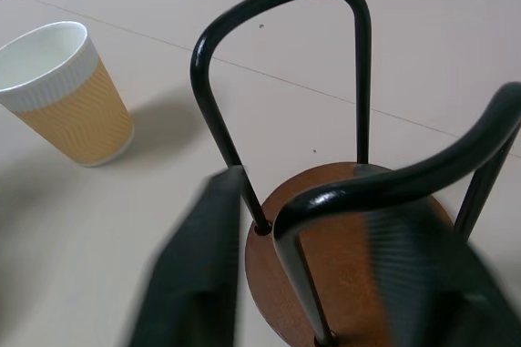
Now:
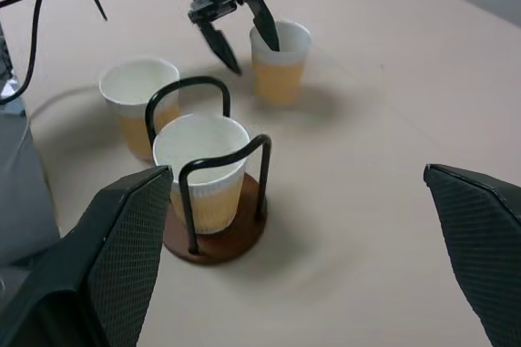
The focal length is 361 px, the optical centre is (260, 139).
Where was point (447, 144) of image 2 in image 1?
[391, 105]
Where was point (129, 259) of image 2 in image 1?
on the gripper
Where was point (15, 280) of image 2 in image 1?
out of view
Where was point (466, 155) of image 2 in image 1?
[427, 111]
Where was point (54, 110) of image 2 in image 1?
out of view
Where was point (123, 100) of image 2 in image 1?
out of view
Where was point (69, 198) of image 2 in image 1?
out of view
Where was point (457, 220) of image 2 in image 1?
on the gripper
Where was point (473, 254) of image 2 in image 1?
on the gripper
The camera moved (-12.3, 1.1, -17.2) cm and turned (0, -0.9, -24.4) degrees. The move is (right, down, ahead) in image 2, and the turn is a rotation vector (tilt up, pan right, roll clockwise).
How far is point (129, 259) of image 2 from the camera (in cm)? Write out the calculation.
Match in image 1: it moves with the camera, so can't triangulate
Depth ≈ 7.2 cm
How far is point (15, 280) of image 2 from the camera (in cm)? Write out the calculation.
Match in image 1: out of view, so can't triangulate
Depth ≈ 41.3 cm
